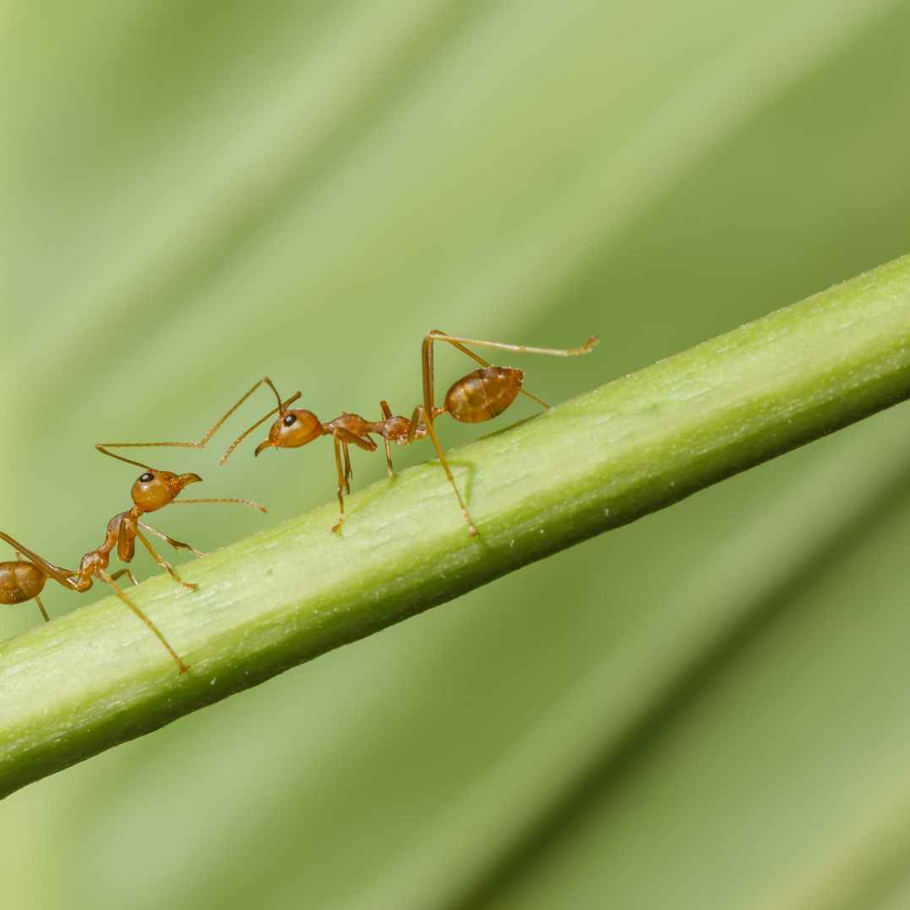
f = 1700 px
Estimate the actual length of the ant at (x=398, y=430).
~0.4 in

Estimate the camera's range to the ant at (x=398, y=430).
~1.9 in

